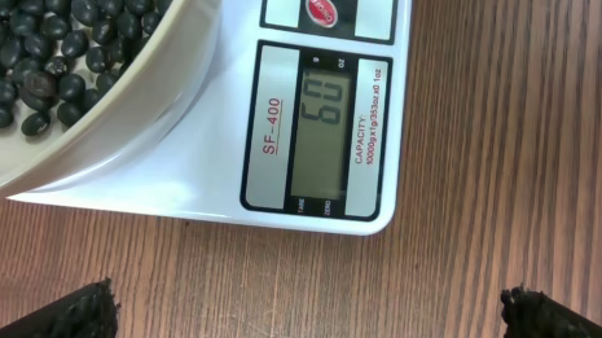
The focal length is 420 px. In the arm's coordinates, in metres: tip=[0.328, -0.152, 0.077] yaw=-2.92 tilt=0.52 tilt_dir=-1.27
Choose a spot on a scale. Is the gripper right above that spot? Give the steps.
Scale: at (231, 187)
Going straight down, the gripper lands at: (328, 252)
Error right in the picture ≈ -0.037 m
Error up in the picture ≈ 0.028 m
Picture right, in the arm's axes = (cos(yaw), sin(yaw)) = (cos(-2.92), sin(-2.92)) = (-0.976, -0.220)
Picture up, in the arm's axes = (-sin(yaw), cos(yaw)) = (0.220, -0.976)
Move = error right * picture right + error up * picture up = -0.037 * (-0.976, -0.220) + 0.028 * (0.220, -0.976) = (0.042, -0.019) m
Target = tip + move = (0.328, -0.152) + (0.042, -0.019) = (0.370, -0.171) m
Length of the move = sqrt(0.042^2 + (-0.019)^2) = 0.046 m
Lined up (within 0.02 m)? 0.046 >= 0.02, so no
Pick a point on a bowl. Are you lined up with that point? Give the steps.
Bowl: at (153, 96)
Going straight down, the gripper lands at: (328, 252)
Error right in the picture ≈ -0.039 m
Error up in the picture ≈ 0.049 m
Picture right, in the arm's axes = (cos(yaw), sin(yaw)) = (cos(-2.92), sin(-2.92)) = (-0.976, -0.220)
Picture up, in the arm's axes = (-sin(yaw), cos(yaw)) = (0.220, -0.976)
Move = error right * picture right + error up * picture up = -0.039 * (-0.976, -0.220) + 0.049 * (0.220, -0.976) = (0.049, -0.039) m
Target = tip + move = (0.328, -0.152) + (0.049, -0.039) = (0.377, -0.191) m
Length of the move = sqrt(0.049^2 + (-0.039)^2) = 0.063 m
Lined up (within 0.02 m)? 0.063 >= 0.02, so no
